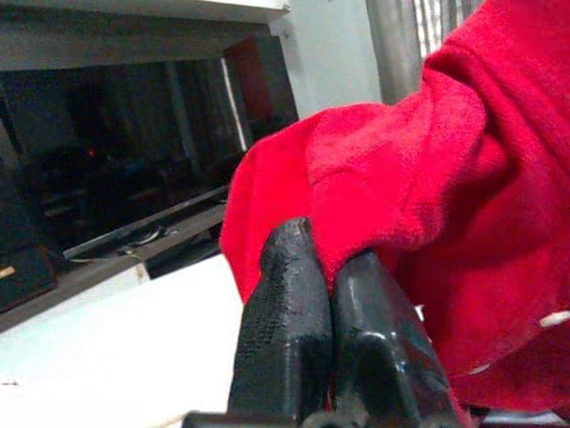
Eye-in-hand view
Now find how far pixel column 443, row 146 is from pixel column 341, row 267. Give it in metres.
0.045 metres
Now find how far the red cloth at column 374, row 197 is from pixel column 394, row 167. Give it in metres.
0.011 metres
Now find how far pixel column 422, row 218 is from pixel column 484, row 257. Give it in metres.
0.038 metres
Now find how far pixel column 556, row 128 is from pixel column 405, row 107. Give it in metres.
0.039 metres
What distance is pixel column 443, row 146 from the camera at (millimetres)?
91 millimetres
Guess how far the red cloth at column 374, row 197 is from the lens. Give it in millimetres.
80 millimetres
